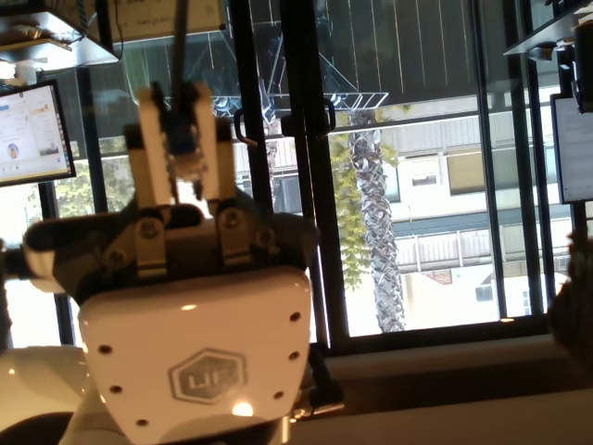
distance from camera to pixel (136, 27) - 7.2 feet.
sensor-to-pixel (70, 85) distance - 8.3 feet.
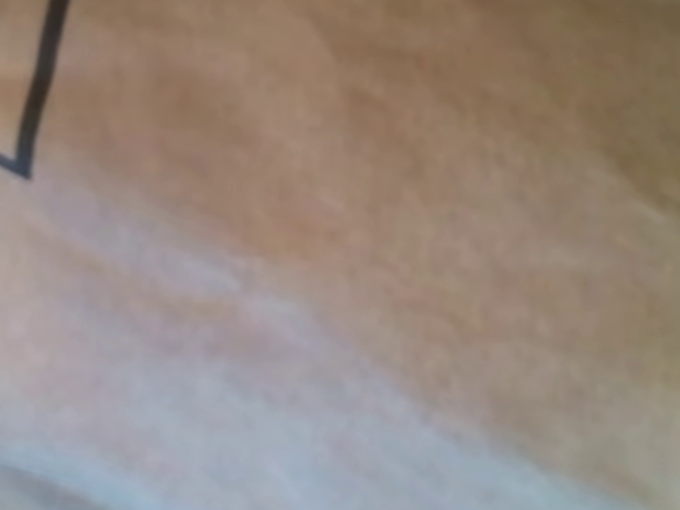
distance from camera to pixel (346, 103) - 0.6 feet.
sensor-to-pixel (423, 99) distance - 0.6 feet.
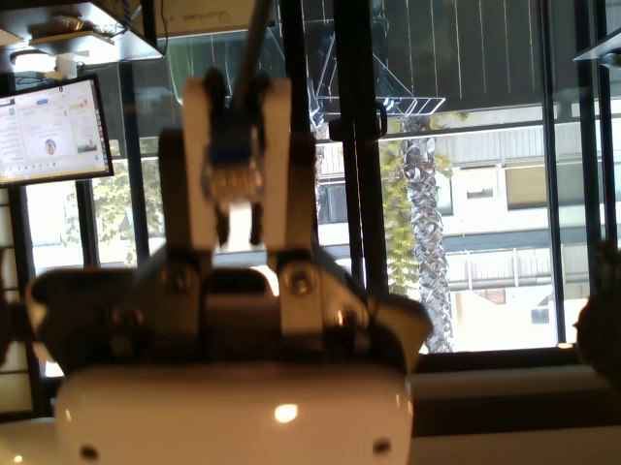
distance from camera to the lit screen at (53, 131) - 6.3 feet.
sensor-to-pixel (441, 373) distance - 8.3 feet.
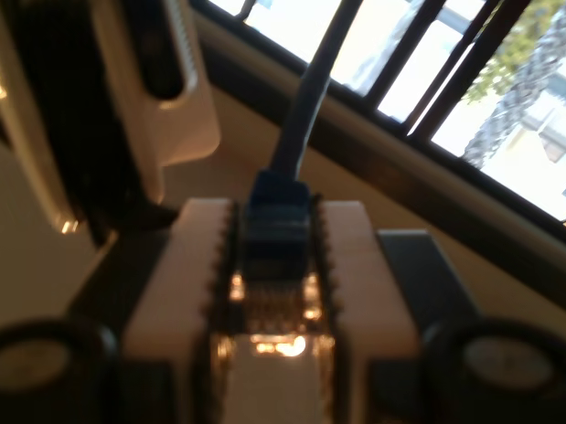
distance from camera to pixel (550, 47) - 8.0 feet.
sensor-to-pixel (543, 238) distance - 8.3 feet.
